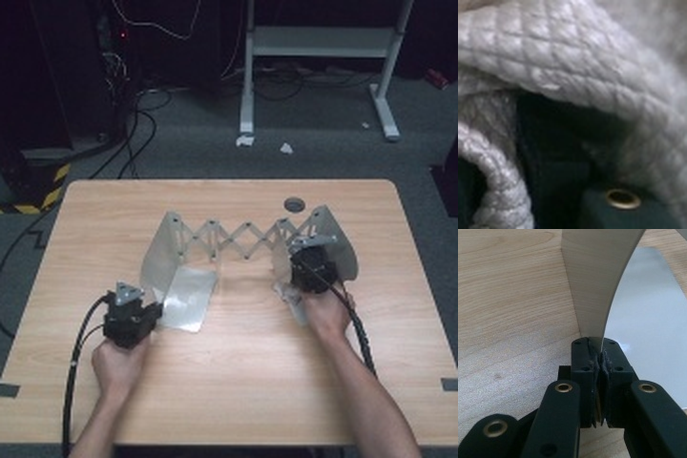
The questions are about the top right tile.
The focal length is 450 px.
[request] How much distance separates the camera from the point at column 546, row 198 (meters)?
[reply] About 0.082 m.
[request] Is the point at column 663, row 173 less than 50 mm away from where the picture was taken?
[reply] No.
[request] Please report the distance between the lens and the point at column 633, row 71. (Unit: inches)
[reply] About 3.2 in.
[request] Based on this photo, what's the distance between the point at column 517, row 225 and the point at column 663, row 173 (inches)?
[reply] About 1.1 in.
